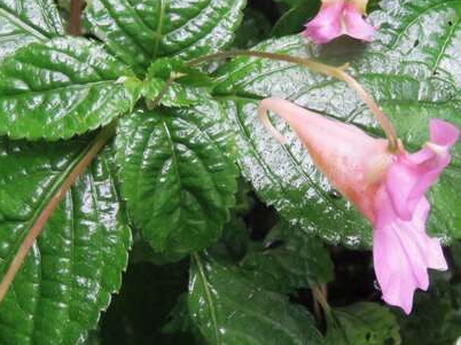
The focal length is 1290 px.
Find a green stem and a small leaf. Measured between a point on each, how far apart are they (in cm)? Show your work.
Green stem: at (325, 71), depth ≈ 24.9 cm
Small leaf: at (177, 174), depth ≈ 26.5 cm
Gap in the image plane ≈ 3.6 cm
Depth gap = 26.5 − 24.9 = 1.6 cm
Distance = √(gap in the image plane² + depth gap²) = √(3.6² + 1.6²) = 3.9 cm
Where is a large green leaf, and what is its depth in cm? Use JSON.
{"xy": [406, 91], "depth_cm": 27.7}
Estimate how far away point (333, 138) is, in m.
0.246
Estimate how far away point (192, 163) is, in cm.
26.5
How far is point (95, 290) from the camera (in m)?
0.268
